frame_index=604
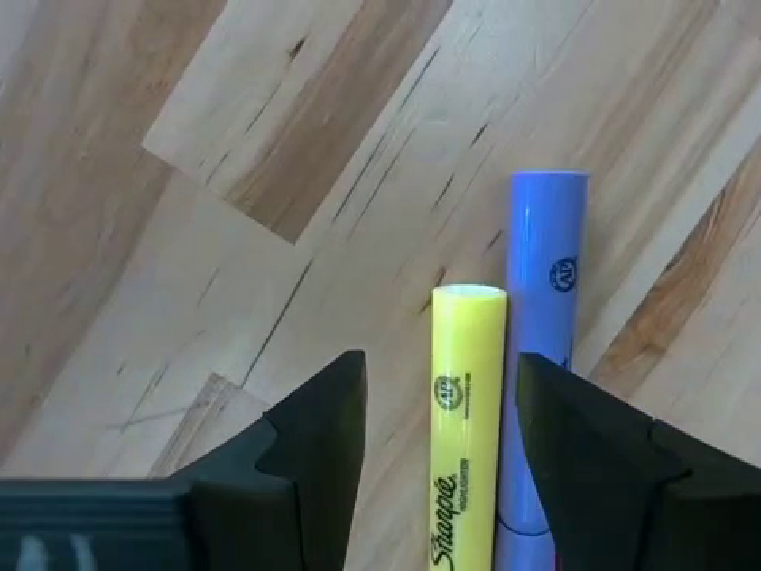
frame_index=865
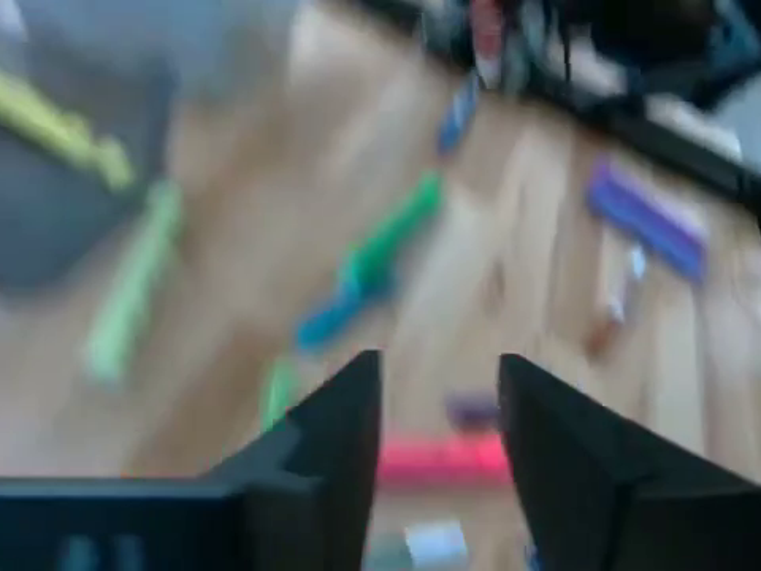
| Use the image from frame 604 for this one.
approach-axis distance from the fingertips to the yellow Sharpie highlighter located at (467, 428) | 1.0 centimetres |
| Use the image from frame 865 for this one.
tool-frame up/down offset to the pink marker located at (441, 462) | 11.6 centimetres down |
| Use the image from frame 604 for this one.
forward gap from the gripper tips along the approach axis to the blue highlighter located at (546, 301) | 1.9 centimetres |
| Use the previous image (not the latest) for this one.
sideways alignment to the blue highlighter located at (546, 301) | 2.4 centimetres right |
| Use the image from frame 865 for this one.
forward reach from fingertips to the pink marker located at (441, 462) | 12.0 centimetres |
